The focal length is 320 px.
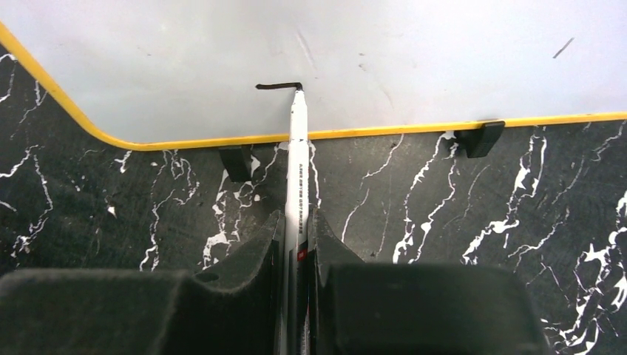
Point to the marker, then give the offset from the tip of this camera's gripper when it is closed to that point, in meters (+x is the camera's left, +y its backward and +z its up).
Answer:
[297,148], offset (0.000, 0.005, 0.032)

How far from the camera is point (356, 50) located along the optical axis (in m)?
0.144

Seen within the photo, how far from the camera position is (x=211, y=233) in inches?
8.72

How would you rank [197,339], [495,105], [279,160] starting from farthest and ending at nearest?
[279,160]
[495,105]
[197,339]

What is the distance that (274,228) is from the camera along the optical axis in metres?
0.120

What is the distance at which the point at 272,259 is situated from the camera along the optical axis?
95 mm

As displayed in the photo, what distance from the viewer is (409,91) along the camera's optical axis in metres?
0.169

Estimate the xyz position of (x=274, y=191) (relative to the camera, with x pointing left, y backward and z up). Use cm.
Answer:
(2.7, -22.1, -0.7)

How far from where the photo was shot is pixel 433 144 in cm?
22.6

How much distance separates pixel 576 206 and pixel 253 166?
0.241 meters

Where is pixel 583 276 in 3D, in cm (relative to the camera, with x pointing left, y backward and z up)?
(-20.9, -24.6, -7.4)

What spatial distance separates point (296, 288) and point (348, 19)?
0.109 m

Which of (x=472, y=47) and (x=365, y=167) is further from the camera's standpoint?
(x=365, y=167)

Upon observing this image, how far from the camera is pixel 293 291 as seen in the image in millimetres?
119

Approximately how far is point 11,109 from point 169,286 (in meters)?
0.251

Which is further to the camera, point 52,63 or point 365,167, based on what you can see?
point 365,167

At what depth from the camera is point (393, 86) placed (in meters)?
0.165

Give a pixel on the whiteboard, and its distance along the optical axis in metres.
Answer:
(414, 52), 0.148 metres

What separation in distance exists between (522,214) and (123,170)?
285 millimetres
